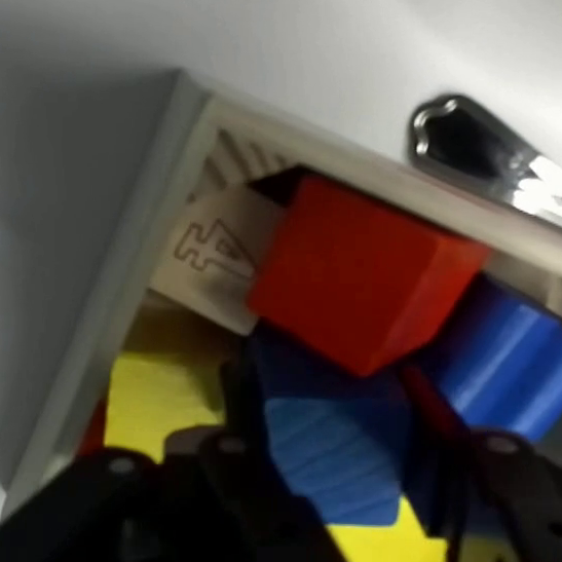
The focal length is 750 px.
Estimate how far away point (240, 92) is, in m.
0.183
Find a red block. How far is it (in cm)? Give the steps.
Pixel: (360, 274)
Edge pixels: (327, 360), (397, 208)
Apparent size = sqrt((397 - 327)^2 + (360 - 208)^2) = 167 px
Physical size: about 3.1 cm
Distance = focal length * physical size / apparent size = 750 * 3.1 / 167 = 13.9 cm
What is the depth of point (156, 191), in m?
0.146
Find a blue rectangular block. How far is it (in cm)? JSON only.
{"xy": [336, 458], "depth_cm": 14.9}
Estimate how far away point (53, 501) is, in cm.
11.0
